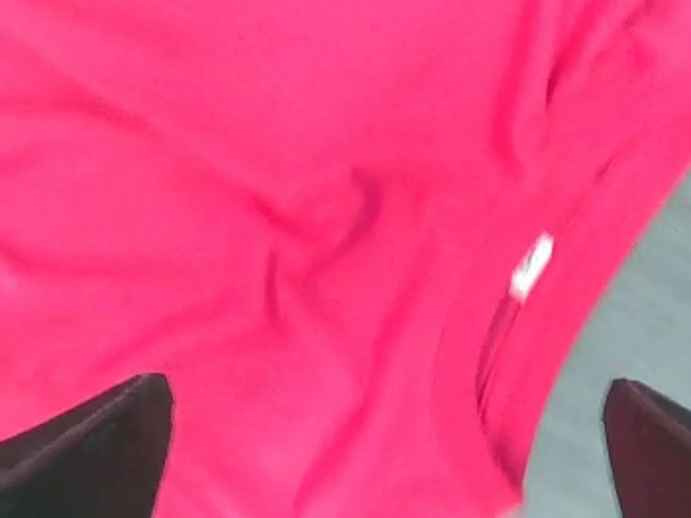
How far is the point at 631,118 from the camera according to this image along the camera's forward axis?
313 mm

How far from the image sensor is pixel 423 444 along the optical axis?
1.049 ft

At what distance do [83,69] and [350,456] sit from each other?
191 mm

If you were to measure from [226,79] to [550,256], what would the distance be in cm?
15.2

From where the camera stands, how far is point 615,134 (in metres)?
0.311

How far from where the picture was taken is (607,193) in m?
0.320

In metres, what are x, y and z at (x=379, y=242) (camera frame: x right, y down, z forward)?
(0.014, -0.007, 0.315)

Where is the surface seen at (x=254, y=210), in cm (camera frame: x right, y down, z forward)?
(-3.7, -2.0, 32.4)

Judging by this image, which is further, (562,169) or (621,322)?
(621,322)

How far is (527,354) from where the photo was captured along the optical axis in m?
0.314

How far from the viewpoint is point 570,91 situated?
0.309 m

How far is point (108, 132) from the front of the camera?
32.2cm

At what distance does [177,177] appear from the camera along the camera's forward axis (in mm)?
323

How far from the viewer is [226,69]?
12.67 inches

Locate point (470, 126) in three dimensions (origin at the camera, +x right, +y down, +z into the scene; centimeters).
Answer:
(5.1, -5.3, 31.2)

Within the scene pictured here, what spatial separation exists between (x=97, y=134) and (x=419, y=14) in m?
0.141

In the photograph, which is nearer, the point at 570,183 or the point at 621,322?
the point at 570,183

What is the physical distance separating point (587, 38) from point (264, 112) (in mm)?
135

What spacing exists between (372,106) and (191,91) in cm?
7.4

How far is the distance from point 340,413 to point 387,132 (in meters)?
0.118
